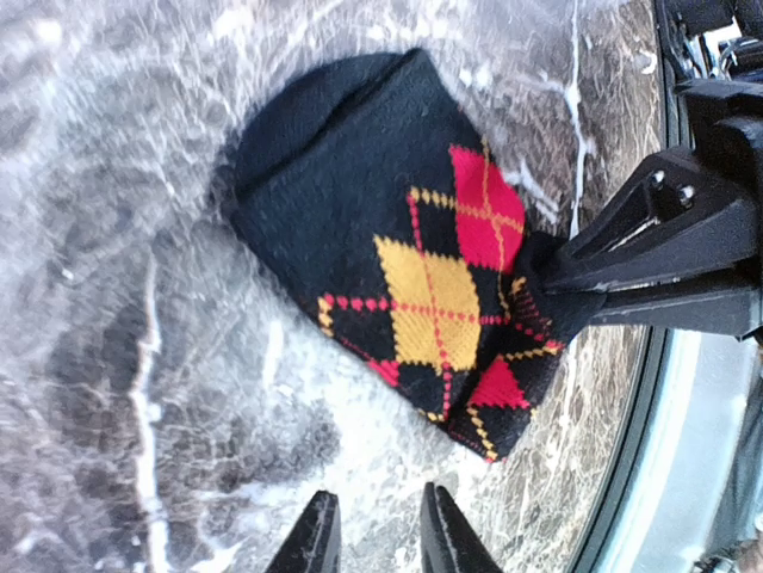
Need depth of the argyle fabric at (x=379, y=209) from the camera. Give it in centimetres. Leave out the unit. 10.7
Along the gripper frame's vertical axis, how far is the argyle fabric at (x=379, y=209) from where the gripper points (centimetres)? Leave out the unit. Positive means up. 6.0
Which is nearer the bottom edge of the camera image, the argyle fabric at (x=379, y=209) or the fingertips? the fingertips
